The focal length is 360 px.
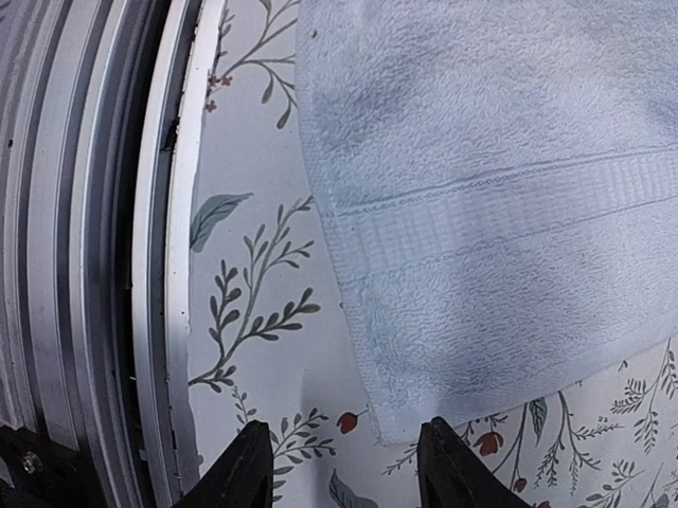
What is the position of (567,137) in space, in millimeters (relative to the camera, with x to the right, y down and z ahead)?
(85, -43, 112)

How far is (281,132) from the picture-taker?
0.377 feet

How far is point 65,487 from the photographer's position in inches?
4.67

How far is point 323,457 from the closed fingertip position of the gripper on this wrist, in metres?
0.038

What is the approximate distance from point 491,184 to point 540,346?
0.062m

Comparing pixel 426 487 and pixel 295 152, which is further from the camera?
pixel 295 152

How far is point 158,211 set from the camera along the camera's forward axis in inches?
5.17

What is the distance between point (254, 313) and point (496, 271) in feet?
0.273

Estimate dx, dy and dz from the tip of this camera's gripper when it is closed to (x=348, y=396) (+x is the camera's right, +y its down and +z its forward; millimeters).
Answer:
(1, -2, 26)

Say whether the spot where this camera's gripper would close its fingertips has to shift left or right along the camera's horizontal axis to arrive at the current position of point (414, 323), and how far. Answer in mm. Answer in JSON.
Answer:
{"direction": "right", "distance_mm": 23}

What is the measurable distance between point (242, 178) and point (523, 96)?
0.105 meters

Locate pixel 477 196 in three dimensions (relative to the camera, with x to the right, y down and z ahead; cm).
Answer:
(4.6, -1.9, 11.4)

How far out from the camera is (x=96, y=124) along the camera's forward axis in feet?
0.381

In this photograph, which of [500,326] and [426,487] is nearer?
[426,487]

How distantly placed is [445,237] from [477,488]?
78 millimetres

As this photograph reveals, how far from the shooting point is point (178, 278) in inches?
4.85

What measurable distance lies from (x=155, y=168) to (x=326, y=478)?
14.2 cm

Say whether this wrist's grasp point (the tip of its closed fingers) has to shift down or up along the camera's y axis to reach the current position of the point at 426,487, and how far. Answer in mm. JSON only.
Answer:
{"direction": "down", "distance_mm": 17}

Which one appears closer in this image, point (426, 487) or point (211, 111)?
point (426, 487)

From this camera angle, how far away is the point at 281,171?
0.116m

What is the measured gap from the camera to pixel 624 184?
11.3cm

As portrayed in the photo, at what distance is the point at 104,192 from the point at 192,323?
0.065m

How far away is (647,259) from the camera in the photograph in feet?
0.372

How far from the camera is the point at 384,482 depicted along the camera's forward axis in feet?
0.395

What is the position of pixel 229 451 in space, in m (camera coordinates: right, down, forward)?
(-0.026, 0.047, 0.074)
